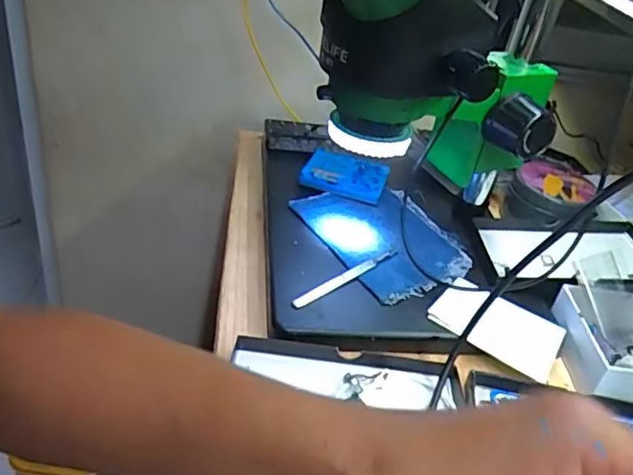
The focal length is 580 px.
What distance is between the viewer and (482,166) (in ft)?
1.816

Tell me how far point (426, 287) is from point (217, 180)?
50.9cm

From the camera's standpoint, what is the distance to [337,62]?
1.465ft

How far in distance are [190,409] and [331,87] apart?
0.970ft

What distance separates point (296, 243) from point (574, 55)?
49.5cm

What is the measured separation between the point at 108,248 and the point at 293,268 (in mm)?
642

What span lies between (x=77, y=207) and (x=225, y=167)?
0.295m

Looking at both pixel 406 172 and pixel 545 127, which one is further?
pixel 406 172

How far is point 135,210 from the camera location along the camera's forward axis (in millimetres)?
1012

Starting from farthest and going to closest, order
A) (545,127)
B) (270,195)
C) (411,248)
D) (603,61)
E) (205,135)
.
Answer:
(205,135) > (603,61) > (270,195) > (411,248) > (545,127)

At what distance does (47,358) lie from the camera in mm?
295

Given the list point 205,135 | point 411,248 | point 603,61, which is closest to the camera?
point 411,248

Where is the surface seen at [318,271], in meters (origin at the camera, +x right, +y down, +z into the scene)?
(0.001, 0.030, 0.518)

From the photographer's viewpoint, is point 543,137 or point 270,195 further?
point 270,195

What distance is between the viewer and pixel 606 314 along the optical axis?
0.530 m

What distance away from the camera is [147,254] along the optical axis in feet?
3.505

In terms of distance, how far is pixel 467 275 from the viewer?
554 millimetres

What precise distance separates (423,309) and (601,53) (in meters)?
0.496

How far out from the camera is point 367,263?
0.535m

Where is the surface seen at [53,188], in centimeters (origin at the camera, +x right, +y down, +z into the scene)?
(-45.3, -8.4, 101.2)

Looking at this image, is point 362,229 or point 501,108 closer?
point 501,108

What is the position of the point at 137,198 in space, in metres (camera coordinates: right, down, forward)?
(-0.304, -0.066, 0.994)

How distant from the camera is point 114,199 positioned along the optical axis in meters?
1.001
